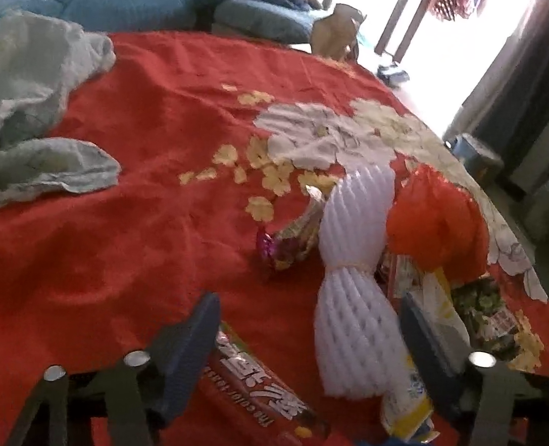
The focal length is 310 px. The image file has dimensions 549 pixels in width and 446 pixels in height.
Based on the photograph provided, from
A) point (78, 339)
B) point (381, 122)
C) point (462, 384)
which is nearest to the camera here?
point (462, 384)

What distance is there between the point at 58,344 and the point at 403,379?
6.94 inches

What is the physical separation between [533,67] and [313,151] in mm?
1932

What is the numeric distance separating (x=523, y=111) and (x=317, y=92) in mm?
1794

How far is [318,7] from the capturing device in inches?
78.22

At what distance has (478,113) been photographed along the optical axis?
62.57 inches

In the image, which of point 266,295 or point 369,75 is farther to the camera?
point 369,75

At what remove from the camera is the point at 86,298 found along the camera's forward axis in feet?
0.46

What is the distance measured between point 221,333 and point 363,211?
108 millimetres

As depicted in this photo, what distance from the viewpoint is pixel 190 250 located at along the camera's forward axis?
0.17 meters

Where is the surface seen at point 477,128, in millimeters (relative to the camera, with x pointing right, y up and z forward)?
(1301, 625, 1639)

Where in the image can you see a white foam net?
(354, 286)

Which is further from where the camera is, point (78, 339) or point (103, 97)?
point (103, 97)

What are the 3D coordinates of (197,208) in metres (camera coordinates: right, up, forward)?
(-0.049, 0.009, 0.194)

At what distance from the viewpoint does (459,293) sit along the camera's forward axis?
0.21 meters

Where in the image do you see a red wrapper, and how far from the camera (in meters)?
(263, 402), 0.113 meters

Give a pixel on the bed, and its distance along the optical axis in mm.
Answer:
[121, 251], 166 mm

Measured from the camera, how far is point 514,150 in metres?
1.53

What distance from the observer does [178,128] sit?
0.26 metres

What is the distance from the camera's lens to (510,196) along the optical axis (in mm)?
1694
